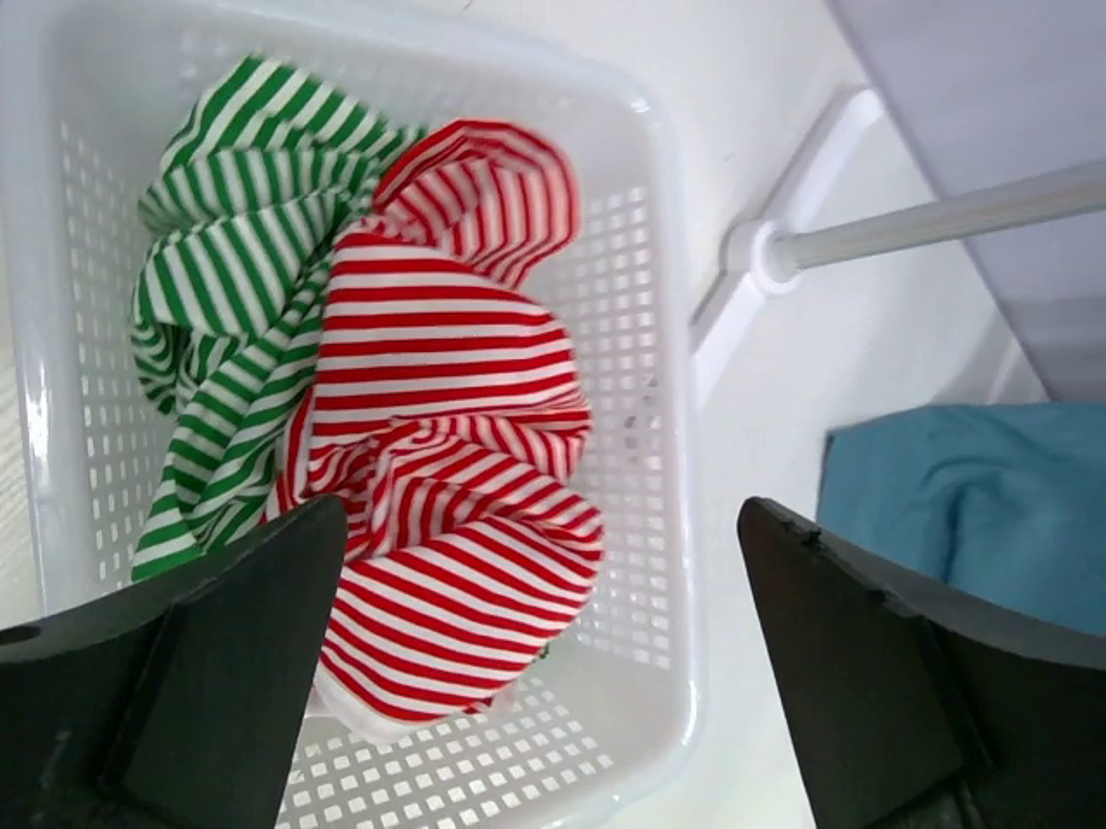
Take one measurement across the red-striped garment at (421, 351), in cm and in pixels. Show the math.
Physical size ≈ 23.4 cm
Edge pixels: (408, 151), (447, 714)
Size in the image = √((447 - 408)² + (714 - 151)²) = 564 px
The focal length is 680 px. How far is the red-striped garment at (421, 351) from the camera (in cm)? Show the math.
Depth = focal length × physical size / size in the image = 680 × 23.4 / 564 = 28.2 cm
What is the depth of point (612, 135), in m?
0.33
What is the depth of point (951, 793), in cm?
7.4
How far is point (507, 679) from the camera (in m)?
0.31
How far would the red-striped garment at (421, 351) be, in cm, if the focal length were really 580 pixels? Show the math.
Depth = focal length × physical size / size in the image = 580 × 23.4 / 564 = 24.1 cm
